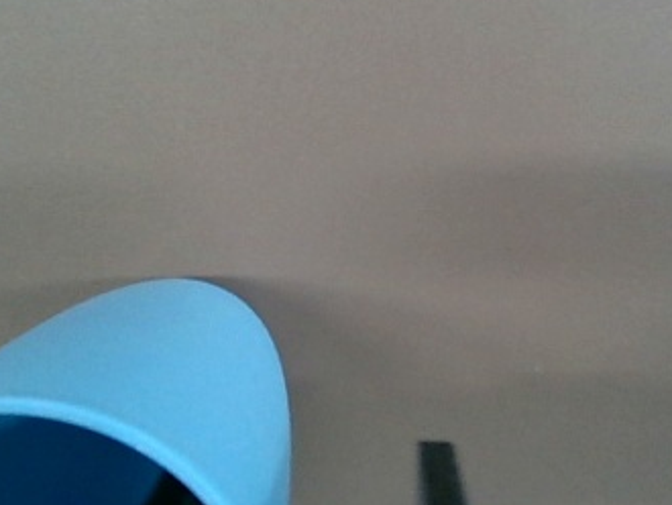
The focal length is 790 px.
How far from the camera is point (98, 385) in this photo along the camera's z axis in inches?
5.16

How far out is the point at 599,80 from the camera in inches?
7.93

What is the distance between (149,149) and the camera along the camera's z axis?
0.698 feet

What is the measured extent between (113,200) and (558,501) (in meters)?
0.155

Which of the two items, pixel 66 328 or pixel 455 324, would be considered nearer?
pixel 66 328

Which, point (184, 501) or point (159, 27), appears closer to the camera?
point (184, 501)

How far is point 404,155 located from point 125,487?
0.115 metres

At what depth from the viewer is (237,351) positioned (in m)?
0.183

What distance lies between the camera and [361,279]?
0.219m

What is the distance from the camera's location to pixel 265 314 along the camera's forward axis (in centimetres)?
22.3

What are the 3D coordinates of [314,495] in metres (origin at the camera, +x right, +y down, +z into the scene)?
(-0.006, 0.071, 0.237)

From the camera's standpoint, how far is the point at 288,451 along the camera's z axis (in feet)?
0.608

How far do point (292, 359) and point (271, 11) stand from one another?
0.096 metres

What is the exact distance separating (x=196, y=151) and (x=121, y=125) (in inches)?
0.83

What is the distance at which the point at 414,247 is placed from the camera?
0.216 metres

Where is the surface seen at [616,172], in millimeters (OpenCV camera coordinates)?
(75, -22, 207)

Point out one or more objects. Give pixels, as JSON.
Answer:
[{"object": "cup", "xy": [123, 461]}]
